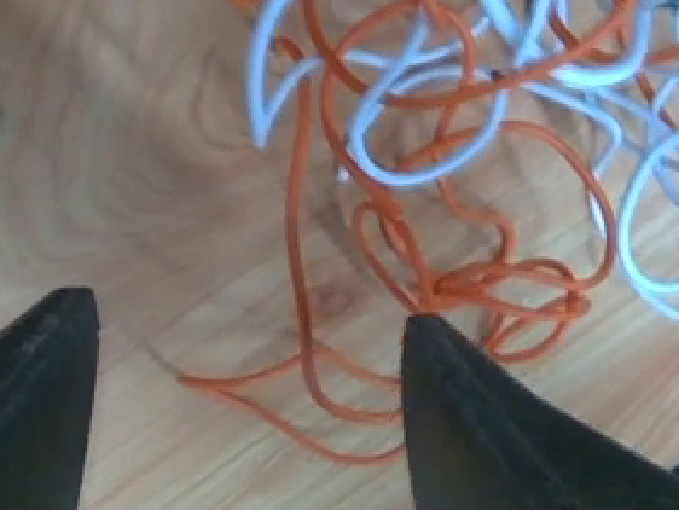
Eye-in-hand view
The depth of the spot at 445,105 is 7 in.
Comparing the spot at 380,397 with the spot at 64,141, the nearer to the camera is the spot at 64,141.
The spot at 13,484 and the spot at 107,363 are 4 in apart.
